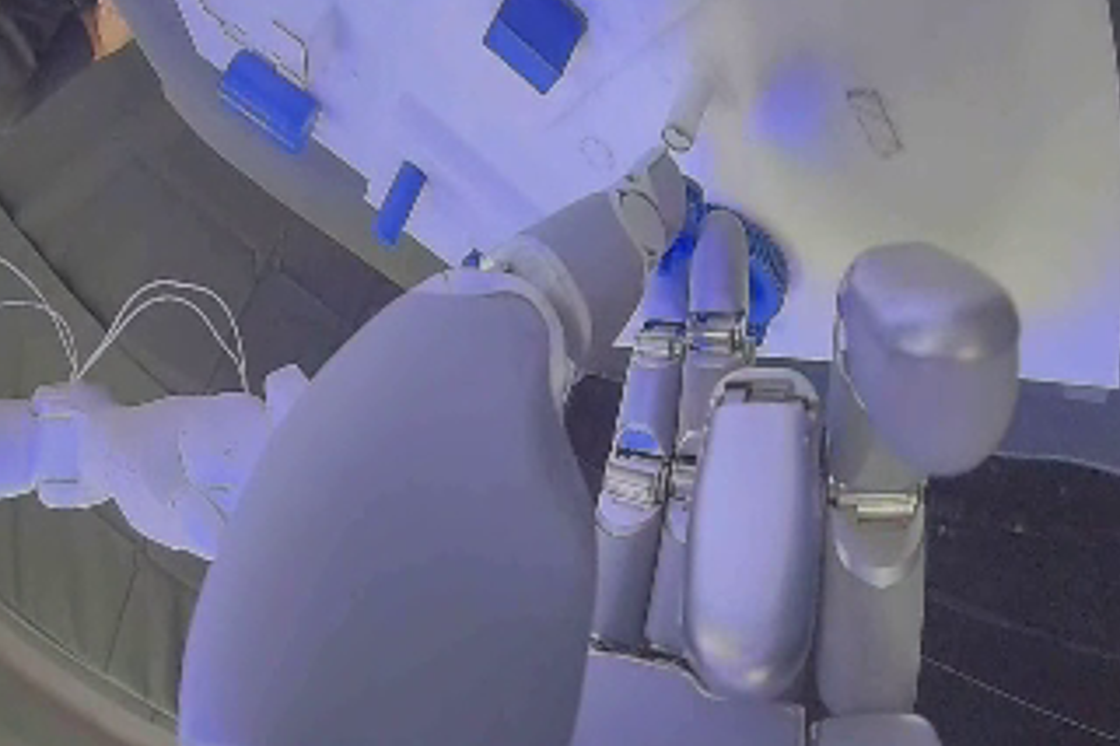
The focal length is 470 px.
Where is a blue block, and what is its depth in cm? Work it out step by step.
Location: (537, 29)
Edges: (503, 0), (569, 58)
Size in pixels = sqrt((569 - 503)**2 + (58 - 0)**2) = 88 px
Real size ~ 2.1 cm
Depth = focal length * real size / size in pixels = 470 * 2.1 / 88 = 11.2 cm
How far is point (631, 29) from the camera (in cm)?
11.2
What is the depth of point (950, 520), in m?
0.518
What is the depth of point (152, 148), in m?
0.952
